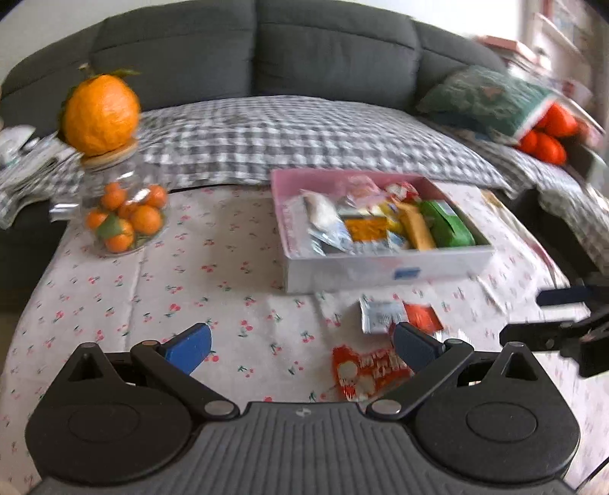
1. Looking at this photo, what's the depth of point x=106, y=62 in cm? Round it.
59 cm.
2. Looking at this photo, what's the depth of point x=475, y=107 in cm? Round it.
63 cm.
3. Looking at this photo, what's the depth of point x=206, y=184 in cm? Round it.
39 cm.
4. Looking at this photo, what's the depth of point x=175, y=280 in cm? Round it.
28 cm.
